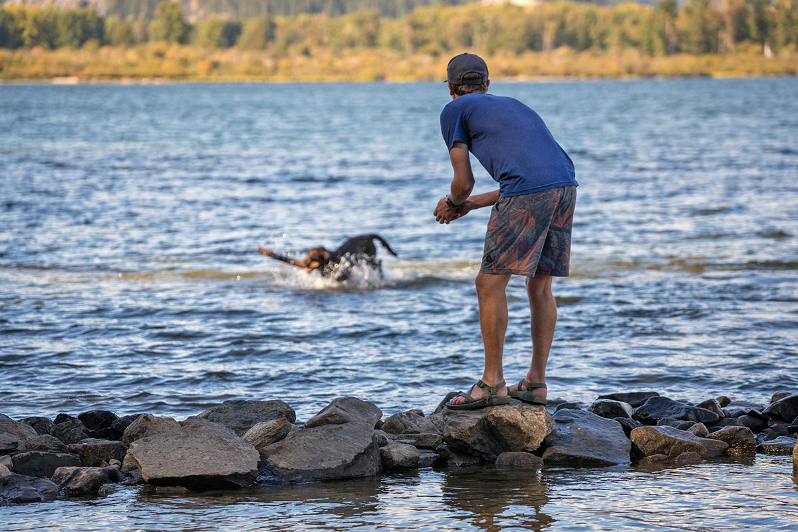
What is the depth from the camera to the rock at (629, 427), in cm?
1300.8
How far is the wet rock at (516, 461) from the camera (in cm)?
1191.4
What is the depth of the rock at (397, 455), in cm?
1184.4
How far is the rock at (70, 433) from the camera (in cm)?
1287.5
